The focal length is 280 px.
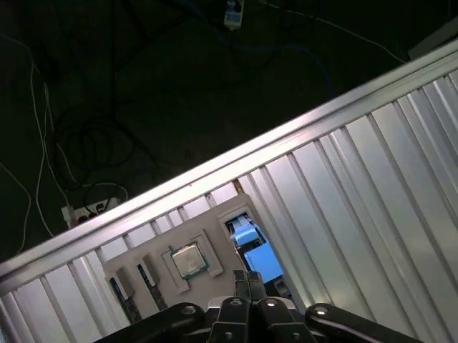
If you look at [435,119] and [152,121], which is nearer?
[435,119]

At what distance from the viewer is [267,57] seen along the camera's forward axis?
122.2cm

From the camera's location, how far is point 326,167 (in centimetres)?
37.4

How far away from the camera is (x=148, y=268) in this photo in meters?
0.340

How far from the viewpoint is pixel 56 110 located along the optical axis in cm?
120.6

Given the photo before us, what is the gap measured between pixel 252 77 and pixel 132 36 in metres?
0.545

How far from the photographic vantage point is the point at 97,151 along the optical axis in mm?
1202

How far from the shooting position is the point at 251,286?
0.447 feet

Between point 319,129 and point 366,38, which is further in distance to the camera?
point 366,38

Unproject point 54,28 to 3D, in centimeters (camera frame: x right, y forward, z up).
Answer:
(-75.3, 120.5, 63.5)

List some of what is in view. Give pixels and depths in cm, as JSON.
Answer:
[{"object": "processor chip", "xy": [187, 261], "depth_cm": 34.7}]

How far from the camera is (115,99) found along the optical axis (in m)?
1.204

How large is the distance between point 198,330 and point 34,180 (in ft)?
4.521

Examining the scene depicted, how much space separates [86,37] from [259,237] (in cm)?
134.0

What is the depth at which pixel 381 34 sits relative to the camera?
1.240m

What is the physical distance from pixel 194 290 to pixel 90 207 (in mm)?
974

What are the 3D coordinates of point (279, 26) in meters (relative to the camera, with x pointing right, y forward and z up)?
(0.220, 1.226, 0.649)
